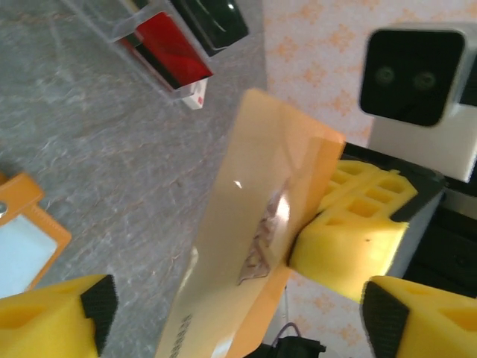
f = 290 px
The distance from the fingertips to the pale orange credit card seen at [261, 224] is 27 millimetres.
